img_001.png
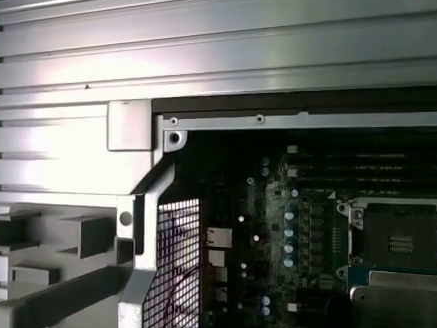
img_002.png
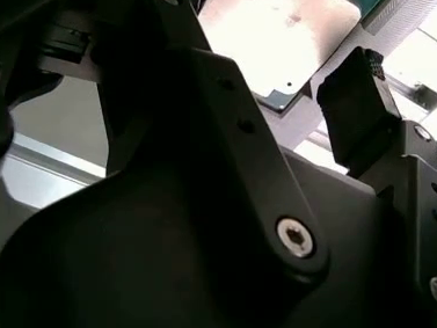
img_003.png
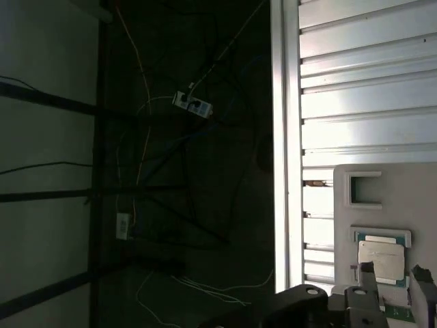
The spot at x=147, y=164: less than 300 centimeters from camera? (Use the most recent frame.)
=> Yes.
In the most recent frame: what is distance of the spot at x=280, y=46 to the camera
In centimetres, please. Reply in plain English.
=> Looks like 33.2 centimeters.
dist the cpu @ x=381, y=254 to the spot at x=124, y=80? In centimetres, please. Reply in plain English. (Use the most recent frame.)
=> It's about 138.6 centimeters.
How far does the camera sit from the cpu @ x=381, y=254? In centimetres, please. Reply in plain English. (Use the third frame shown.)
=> Close to 27.1 centimeters.
